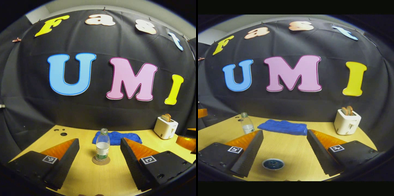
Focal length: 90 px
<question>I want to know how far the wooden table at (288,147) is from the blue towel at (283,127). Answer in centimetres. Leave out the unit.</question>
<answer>19.5</answer>
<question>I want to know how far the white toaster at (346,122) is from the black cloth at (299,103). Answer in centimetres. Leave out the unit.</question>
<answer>35.6</answer>
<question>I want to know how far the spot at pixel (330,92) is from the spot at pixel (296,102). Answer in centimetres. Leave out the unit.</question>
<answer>25.5</answer>
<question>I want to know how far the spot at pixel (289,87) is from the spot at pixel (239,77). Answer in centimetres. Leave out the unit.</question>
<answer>42.1</answer>
